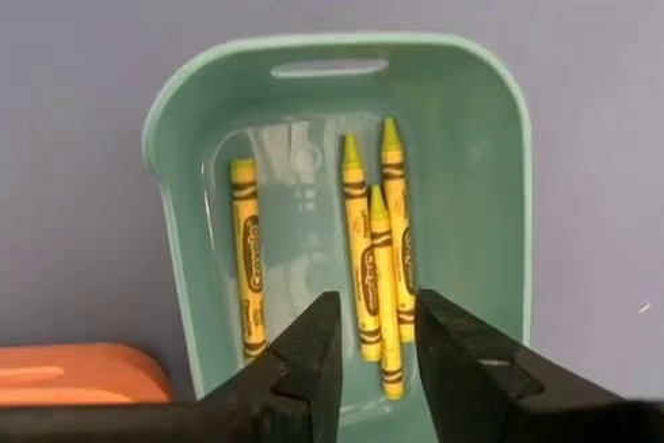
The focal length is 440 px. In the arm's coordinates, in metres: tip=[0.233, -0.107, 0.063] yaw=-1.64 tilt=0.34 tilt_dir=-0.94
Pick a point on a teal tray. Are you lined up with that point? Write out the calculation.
Teal tray: pixel (172, 122)
Spot straight below the gripper: (316, 269)
Error right in the image ≈ -0.046 m
Error up in the image ≈ 0.049 m
Image right, in the arm's axes = (cos(yaw), sin(yaw)) = (cos(-1.64), sin(-1.64)) = (-0.069, -0.998)
Image up, in the arm's axes = (-sin(yaw), cos(yaw)) = (0.998, -0.069)
Move = error right * image right + error up * image up = -0.046 * (-0.069, -0.998) + 0.049 * (0.998, -0.069) = (0.052, 0.043) m
Goal = tip + move = (0.233, -0.107) + (0.052, 0.043) = (0.285, -0.064) m
Distance to move = sqrt(0.052^2 + 0.043^2) = 0.067 m
Lined up (within 0.02 m)? 0.067 >= 0.02, so no
